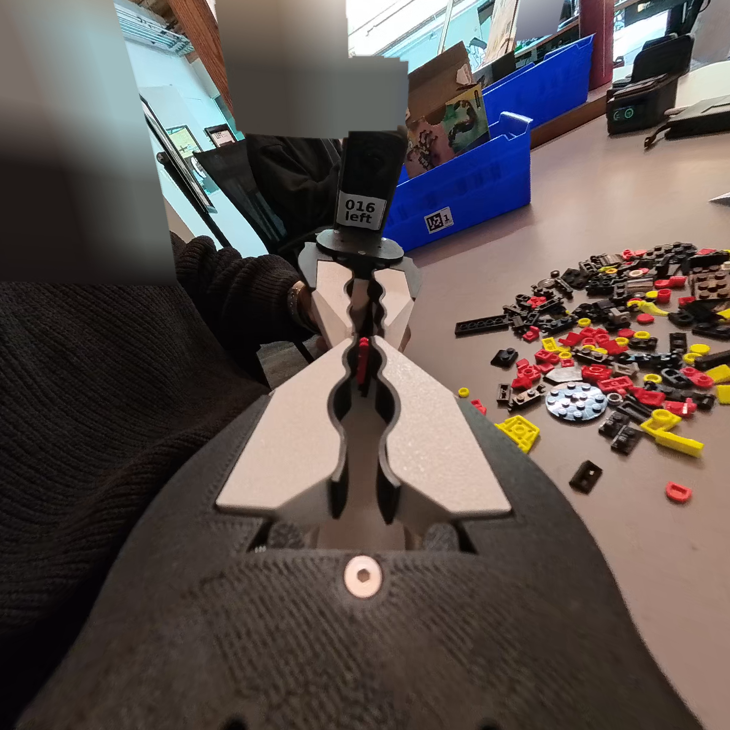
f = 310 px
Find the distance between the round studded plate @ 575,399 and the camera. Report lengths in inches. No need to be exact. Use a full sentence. The distance between the lens and the round studded plate @ 575,399 is 8 inches.
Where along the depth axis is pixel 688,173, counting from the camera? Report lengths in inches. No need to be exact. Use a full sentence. Pixel 688,173 has a depth from the camera of 13 inches.
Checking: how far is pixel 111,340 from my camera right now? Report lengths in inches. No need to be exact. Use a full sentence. From the lens, pixel 111,340 is about 10 inches away.
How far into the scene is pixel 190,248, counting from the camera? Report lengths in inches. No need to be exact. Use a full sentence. The distance from the camera to pixel 190,248 comes out to 16 inches.
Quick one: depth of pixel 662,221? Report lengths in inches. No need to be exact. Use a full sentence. In camera coordinates, pixel 662,221 has a depth of 12 inches.
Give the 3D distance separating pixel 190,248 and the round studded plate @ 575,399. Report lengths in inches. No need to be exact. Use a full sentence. The segment joining pixel 190,248 and the round studded plate @ 575,399 has a length of 18 inches.
